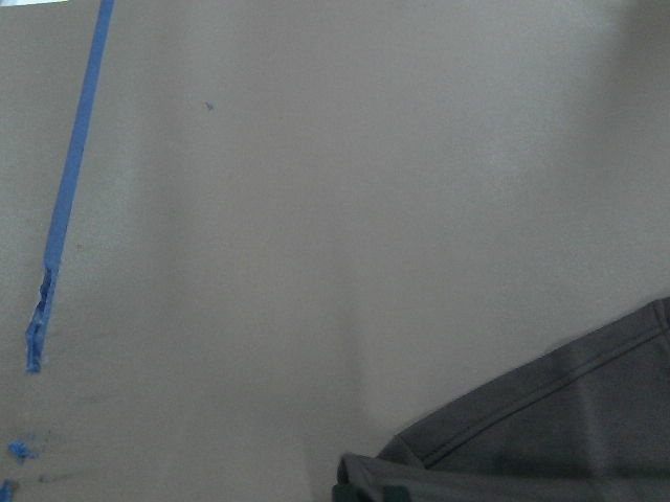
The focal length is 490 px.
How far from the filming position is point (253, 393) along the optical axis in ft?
0.738

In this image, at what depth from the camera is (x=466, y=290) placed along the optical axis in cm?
23.8

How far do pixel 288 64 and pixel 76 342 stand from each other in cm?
19.9

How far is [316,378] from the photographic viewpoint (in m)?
0.226

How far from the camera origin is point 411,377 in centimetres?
22.3

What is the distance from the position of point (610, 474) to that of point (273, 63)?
280 mm

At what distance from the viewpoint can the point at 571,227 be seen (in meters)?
0.248

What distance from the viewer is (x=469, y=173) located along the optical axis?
264 mm

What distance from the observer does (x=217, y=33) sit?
315 millimetres

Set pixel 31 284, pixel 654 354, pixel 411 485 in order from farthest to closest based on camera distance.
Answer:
pixel 31 284 > pixel 654 354 > pixel 411 485

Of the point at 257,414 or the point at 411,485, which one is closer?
the point at 411,485

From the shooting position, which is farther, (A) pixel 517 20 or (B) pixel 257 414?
(A) pixel 517 20

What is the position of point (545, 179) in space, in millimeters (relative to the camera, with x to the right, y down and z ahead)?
(112, -40, 260)

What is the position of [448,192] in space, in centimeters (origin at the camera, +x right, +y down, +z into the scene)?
(6.0, -3.3, 26.0)

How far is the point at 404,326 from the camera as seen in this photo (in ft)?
0.764

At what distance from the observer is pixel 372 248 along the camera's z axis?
0.250m

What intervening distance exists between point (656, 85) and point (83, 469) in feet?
1.184

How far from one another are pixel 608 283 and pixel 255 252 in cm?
17.5

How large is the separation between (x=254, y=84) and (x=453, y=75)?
120 mm

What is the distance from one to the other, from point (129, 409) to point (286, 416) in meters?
0.073

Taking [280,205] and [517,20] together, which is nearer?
[280,205]

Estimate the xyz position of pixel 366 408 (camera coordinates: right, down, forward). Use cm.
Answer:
(1.4, 7.0, 21.9)

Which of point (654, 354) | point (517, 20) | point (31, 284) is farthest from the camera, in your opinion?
point (517, 20)
